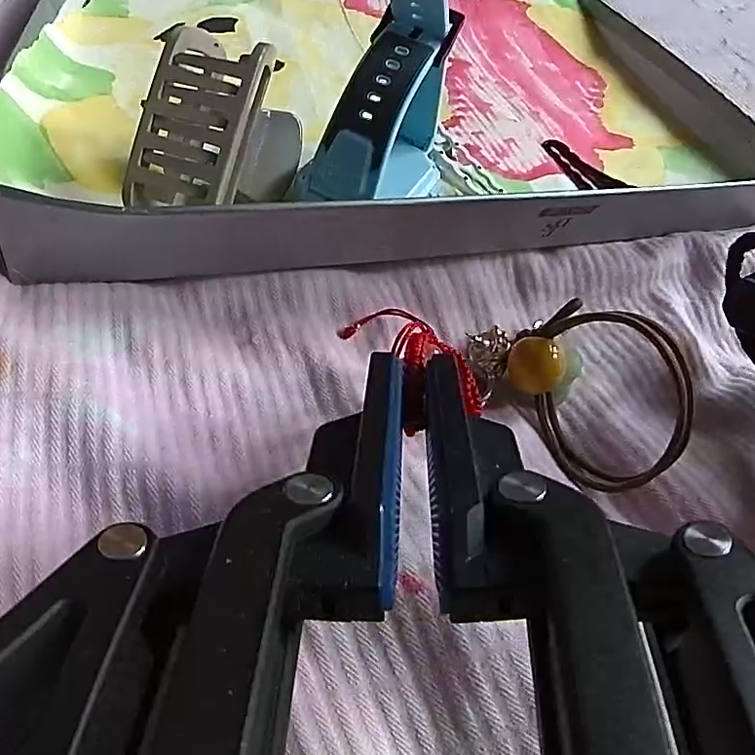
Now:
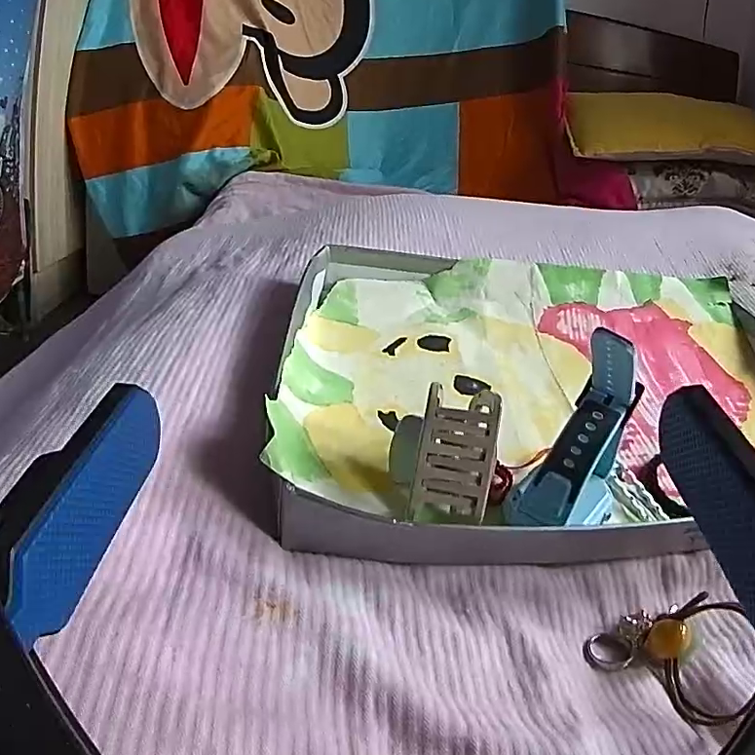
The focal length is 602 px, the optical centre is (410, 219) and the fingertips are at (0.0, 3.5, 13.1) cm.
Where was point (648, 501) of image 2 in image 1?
[487, 183]
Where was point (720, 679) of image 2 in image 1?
[613, 423]
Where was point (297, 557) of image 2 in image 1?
[27, 292]
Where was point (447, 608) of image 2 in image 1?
[227, 339]
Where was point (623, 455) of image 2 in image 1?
[452, 130]
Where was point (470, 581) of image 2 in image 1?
[256, 297]
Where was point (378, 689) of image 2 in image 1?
[124, 468]
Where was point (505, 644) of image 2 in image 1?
[308, 385]
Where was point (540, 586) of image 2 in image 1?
[352, 299]
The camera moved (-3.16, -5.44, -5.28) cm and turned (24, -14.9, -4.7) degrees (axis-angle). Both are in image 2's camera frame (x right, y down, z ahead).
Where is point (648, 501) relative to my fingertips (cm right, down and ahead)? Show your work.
Match in image 1: (487, 183)
Lens distortion: too large to triangulate
Depth ≈ 25.6 cm
Right of the camera ≈ 11.7 cm
Down from the camera ≈ 13.9 cm
Offset = (right, down, depth) − fingertips = (11.7, 13.9, 25.6) − (0.0, 3.5, 13.1) = (11.7, 10.4, 12.5) cm
Between the fingers? no
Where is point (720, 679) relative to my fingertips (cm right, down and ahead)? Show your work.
Match in image 1: (613, 423)
Lens distortion: too large to triangulate
Depth ≈ 16.3 cm
Right of the camera ≈ 12.4 cm
Down from the camera ≈ 18.4 cm
Offset = (right, down, depth) − fingertips = (12.4, 18.4, 16.3) − (0.0, 3.5, 13.1) = (12.4, 14.9, 3.2) cm
Between the fingers? no
